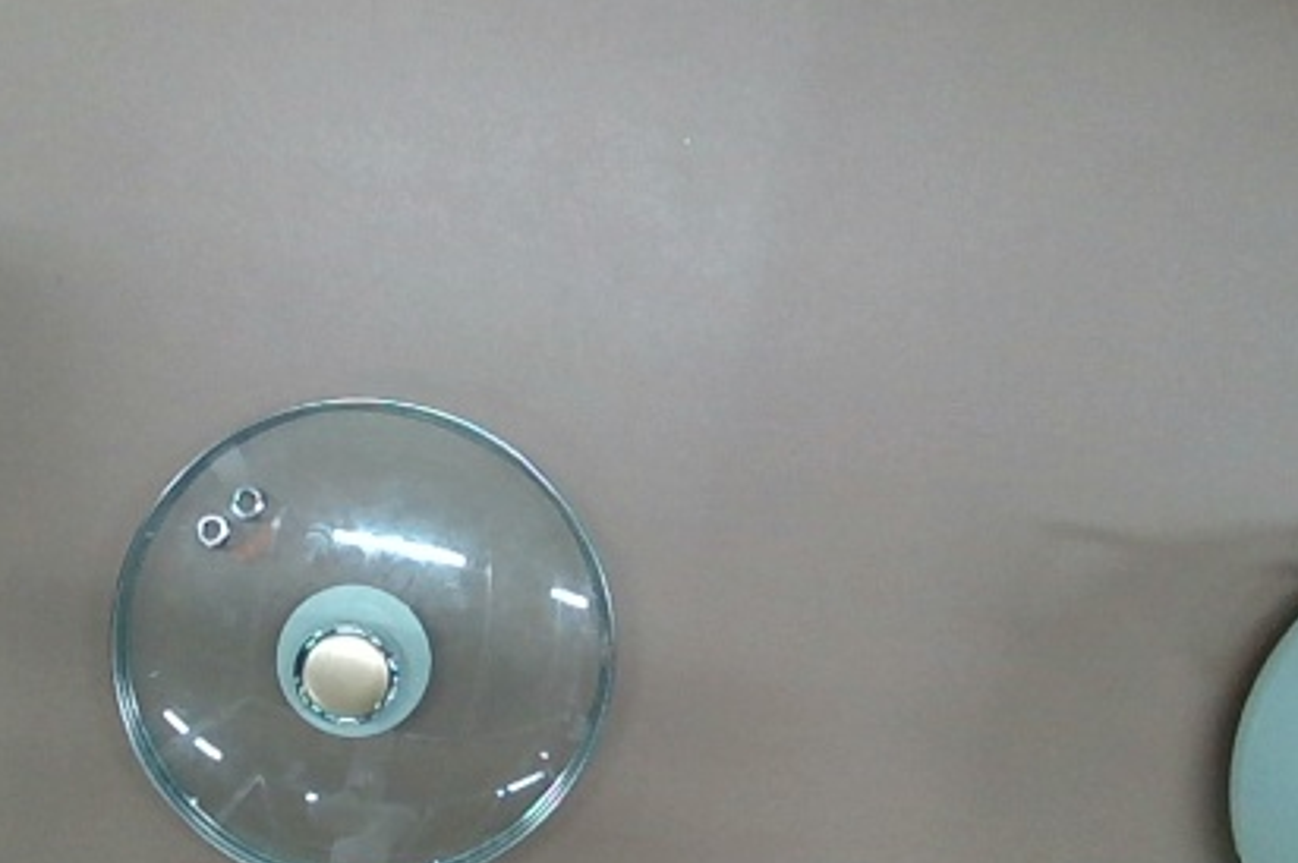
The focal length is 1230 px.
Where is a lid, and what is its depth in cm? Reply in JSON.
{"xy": [363, 615], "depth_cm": 55.9}
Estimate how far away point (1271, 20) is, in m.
0.573
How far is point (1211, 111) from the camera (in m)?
0.575
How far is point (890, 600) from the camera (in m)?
0.590
